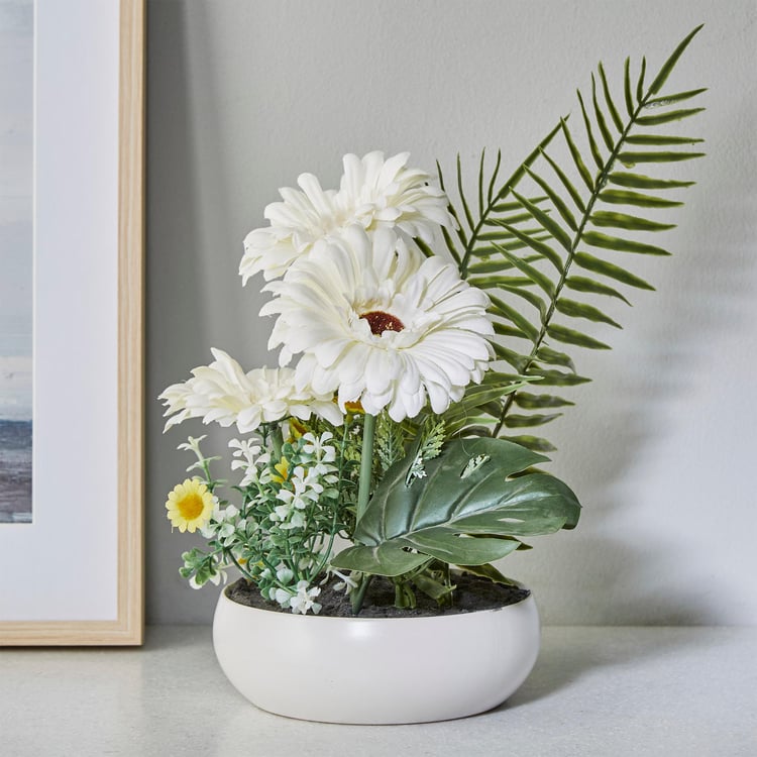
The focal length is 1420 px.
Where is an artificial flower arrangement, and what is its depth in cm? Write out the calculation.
Pixel: (423, 359)
Endpoints: (197, 585), (697, 28)
Size in the image = √((697 - 197)² + (585 - 28)²) = 748 px
Actual size ≈ 38.0 cm
Depth = focal length × actual size / size in the image = 1420 × 38.0 / 748 = 72.1 cm
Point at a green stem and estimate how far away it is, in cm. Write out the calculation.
Pixel: (570, 259)
Endpoints: (495, 435), (646, 96)
Size in the image = √((646 - 495)² + (435 - 96)²) = 371 px
Actual size ≈ 21.2 cm
Depth = focal length × actual size / size in the image = 1420 × 21.2 / 371 = 81.1 cm
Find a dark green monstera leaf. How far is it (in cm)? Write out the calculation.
Pixel: (458, 508)
Endpoints: (331, 562), (561, 481)
Size in the image = √((561 - 331)² + (562 - 481)²) = 244 px
Actual size ≈ 12.1 cm
Depth = focal length × actual size / size in the image = 1420 × 12.1 / 244 = 70.4 cm
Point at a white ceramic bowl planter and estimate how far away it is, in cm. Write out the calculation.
Pixel: (376, 662)
Endpoints: (219, 662), (534, 662)
Size in the image = 534 - 219 = 315 px
Actual size ≈ 15.3 cm
Depth = focal length × actual size / size in the image = 1420 × 15.3 / 315 = 69.0 cm
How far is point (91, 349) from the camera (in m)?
0.85
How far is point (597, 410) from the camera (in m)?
0.91
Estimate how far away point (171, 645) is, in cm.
85.3
